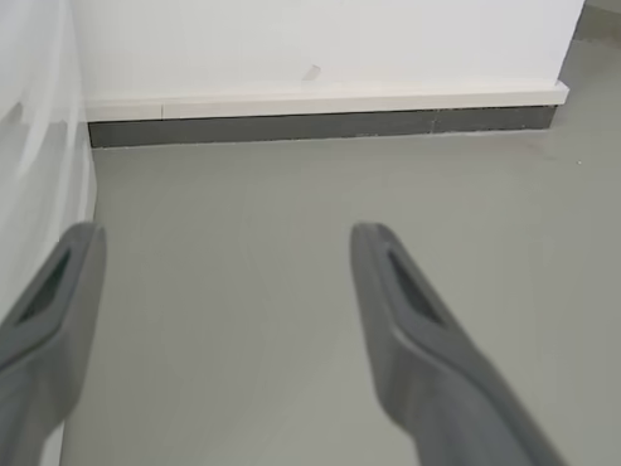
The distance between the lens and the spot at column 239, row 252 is 74 cm.
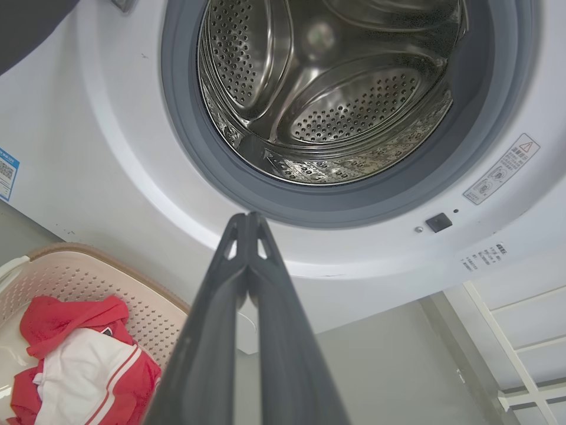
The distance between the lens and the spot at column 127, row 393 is 40 cm.
